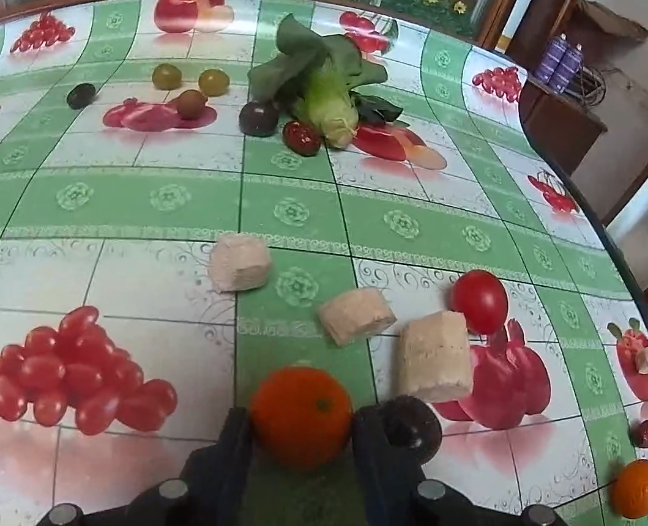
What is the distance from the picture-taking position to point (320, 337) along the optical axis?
157 mm

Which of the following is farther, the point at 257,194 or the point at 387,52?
the point at 387,52

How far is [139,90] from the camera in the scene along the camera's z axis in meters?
0.27

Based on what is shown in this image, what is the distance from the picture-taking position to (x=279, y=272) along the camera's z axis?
0.17m

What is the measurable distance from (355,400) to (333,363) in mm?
18

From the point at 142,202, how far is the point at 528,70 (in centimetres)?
145.9

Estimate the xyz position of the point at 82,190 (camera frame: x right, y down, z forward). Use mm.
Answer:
(-134, -46, 179)

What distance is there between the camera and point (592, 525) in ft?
0.41

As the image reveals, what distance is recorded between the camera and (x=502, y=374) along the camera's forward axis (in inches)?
6.75

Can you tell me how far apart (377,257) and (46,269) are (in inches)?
6.59

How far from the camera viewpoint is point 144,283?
15.1 cm

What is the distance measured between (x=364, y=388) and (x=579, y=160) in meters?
1.61

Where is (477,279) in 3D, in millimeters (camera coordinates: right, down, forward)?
(75, 6, 173)

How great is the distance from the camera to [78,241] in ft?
0.51

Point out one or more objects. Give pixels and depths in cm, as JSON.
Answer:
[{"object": "table", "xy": [158, 198], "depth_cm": 18.7}, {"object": "dark plum", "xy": [406, 429], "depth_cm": 12.0}]

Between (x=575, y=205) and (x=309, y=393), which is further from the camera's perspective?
(x=575, y=205)

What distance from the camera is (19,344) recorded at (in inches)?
4.54

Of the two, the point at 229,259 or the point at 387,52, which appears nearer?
the point at 229,259
